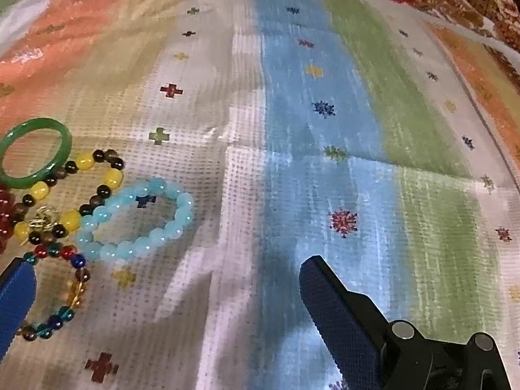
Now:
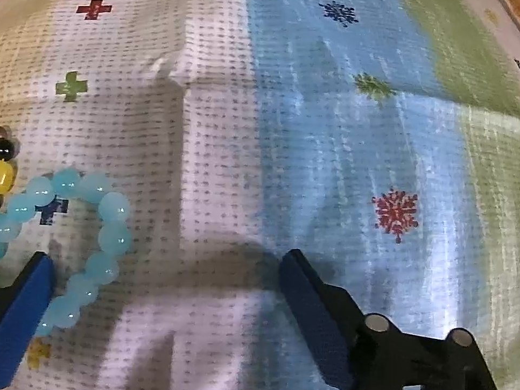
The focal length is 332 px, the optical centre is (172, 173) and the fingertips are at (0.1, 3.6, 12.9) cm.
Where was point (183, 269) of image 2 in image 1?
[220, 237]
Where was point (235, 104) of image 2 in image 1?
[253, 157]
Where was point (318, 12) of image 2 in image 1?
[310, 107]
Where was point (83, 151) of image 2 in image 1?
[166, 173]
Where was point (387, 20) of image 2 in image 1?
[354, 113]
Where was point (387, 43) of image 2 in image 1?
[352, 128]
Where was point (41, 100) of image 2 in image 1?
[139, 141]
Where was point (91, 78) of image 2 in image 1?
[172, 133]
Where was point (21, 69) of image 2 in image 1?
[125, 119]
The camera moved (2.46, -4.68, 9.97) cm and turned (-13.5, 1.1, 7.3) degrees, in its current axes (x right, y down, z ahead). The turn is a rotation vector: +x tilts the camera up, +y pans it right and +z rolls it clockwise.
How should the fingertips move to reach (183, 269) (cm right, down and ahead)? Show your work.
In image 1: (220, 237)
Lens distortion: small
With the camera's turn undone = (220, 237) rotated by (13.5, -1.1, -7.3) degrees = (215, 152)
Parallax in y = 152 - 269 = -117 px
Pixels from centre = 152 - 173 = -21 px
Depth = (focal length * move down - pixels from centre * move ahead) / parallax = (332 * (-4.68) - (-21) * 9.97) / (-117) = (-1553.76 - (-209.37)) / (-117) = -1344.39 / (-117) = 11.5 cm
Right of the camera ~ 0.4 cm
Down from the camera ~ 3.5 cm
From the fingertips = (right, down, depth) - fingertips = (0.4, 3.5, 11.5) - (0.1, 3.6, 12.9) = (0.3, -0.1, -1.4) cm
Between the fingers? yes
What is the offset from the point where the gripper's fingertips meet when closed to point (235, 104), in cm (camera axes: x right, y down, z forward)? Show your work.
In image 1: (253, 157)
Lens distortion: small
With the camera's turn undone = (253, 157) rotated by (13.5, -1.1, -7.3) degrees = (242, 66)
Parallax in y = 66 - 104 = -38 px
Pixels from centre = 66 - 173 = -107 px
Depth = (focal length * move down - pixels from centre * move ahead) / parallax = (332 * (-4.68) - (-107) * 9.97) / (-38) = (-1553.76 - (-1066.79)) / (-38) = -486.97 / (-38) = 12.8 cm
Right of the camera = (x - centre x) * depth / focal length = (235 - 172) * 12.8 / 332 = 2.4 cm
Down from the camera = (y - centre y) * depth / focal length = (104 - 173) * 12.8 / 332 = -2.7 cm
From the fingertips = (right, down, depth) - fingertips = (2.4, -2.7, 12.8) - (0.1, 3.6, 12.9) = (2.3, -6.3, -0.1) cm
Between the fingers? no
